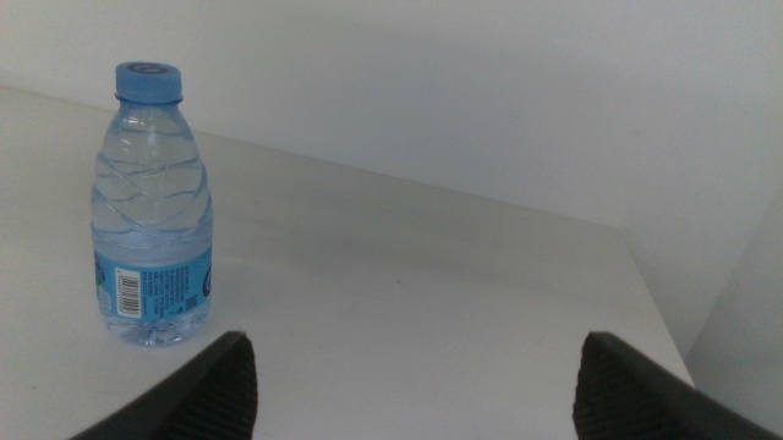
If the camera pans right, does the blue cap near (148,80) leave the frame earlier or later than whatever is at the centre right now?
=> earlier
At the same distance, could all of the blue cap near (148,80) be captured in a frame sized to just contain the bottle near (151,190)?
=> yes
